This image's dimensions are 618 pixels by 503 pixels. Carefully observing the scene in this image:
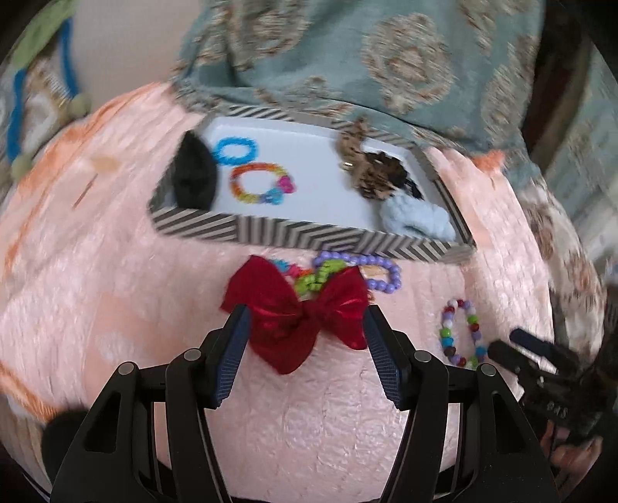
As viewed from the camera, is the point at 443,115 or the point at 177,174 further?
the point at 443,115

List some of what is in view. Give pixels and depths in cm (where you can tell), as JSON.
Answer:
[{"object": "red bow", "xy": [301, 313], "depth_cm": 15.8}, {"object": "striped box", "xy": [294, 232], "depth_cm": 19.0}, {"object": "purple bead bracelet", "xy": [381, 271]}]

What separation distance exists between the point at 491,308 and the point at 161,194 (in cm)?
35.2

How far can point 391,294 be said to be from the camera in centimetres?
20.5

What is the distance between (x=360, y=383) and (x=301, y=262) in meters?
0.11

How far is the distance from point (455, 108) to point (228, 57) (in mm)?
485

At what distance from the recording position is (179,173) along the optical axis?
187mm

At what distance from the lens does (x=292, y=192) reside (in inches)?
9.89

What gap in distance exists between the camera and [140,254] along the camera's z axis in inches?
6.83

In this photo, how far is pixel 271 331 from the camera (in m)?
0.14

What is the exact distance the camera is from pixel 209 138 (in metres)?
0.28

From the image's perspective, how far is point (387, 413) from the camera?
0.14 m

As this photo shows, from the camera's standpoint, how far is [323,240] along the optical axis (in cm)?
19.8

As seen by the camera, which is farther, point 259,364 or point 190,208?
point 190,208

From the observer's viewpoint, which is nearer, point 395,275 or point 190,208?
point 190,208

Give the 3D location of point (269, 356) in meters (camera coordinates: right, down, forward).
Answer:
(-0.022, 0.061, 0.133)

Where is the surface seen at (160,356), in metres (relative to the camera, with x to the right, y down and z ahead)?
(-0.104, 0.073, 0.136)

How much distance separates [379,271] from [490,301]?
141 millimetres
